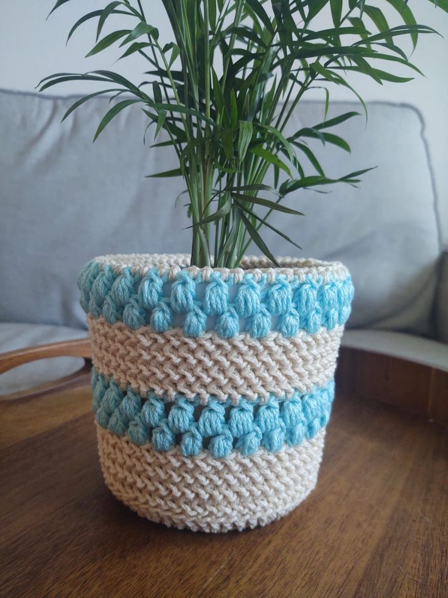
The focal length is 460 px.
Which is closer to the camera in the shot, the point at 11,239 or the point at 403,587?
the point at 403,587

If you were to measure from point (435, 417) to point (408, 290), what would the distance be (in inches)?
11.0

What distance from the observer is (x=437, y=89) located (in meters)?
0.89

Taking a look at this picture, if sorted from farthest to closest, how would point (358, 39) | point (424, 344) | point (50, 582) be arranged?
1. point (358, 39)
2. point (424, 344)
3. point (50, 582)

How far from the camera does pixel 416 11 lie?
0.83 meters

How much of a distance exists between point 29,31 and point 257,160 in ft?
2.89

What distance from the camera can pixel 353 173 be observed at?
0.41m

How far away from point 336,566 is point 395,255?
60cm

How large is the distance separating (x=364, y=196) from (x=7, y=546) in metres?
0.73

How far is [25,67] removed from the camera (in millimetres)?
1032

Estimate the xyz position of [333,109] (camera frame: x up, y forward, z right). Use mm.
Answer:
(346, 837, 200)

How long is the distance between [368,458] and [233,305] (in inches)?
11.1

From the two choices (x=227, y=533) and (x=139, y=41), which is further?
(x=139, y=41)

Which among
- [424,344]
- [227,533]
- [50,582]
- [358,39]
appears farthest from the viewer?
[358,39]

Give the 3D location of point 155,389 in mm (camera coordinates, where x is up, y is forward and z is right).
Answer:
(-68, 342, -51)

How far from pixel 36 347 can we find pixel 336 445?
41 cm

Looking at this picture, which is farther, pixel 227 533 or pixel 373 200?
pixel 373 200

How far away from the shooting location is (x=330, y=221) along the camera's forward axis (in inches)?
32.4

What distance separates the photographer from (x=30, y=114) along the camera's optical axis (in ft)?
2.85

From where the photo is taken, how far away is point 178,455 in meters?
0.34

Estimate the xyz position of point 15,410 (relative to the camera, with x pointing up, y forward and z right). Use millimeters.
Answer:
(-140, 574, -261)

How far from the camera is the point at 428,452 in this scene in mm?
510

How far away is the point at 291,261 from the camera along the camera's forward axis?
0.47 m
